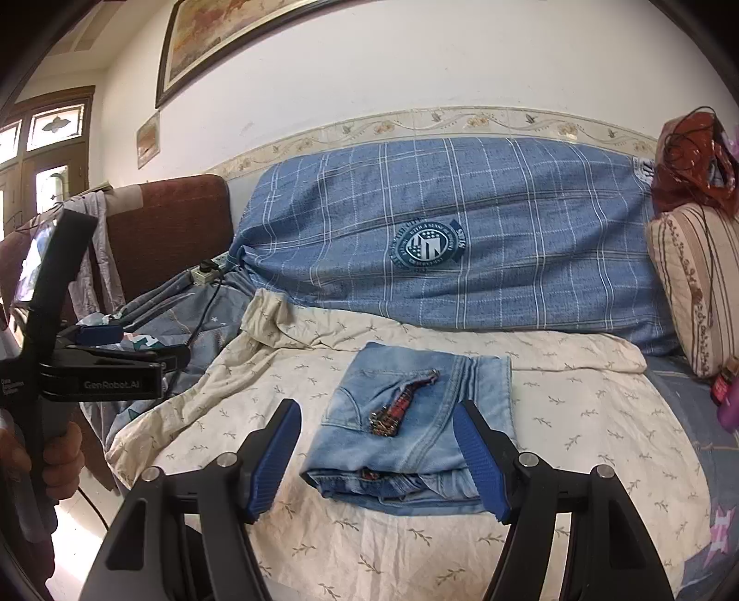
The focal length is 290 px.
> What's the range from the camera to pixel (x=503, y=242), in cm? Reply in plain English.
The distance between the lens and pixel (x=503, y=242) is 50.7 centimetres.
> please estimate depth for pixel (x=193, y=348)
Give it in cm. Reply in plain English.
Pixel (x=193, y=348) appears at a camera distance of 46.4 centimetres.
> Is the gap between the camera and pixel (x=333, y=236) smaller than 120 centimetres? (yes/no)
Yes.
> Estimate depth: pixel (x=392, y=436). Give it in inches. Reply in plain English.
Relative to the camera, pixel (x=392, y=436) sits at a depth of 9.8 inches.
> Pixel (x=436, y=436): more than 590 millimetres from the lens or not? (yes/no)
No.
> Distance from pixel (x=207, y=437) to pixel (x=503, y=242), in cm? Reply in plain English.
In the real scene, pixel (x=503, y=242) and pixel (x=207, y=437) are separated by 62.5 centimetres, point to point.
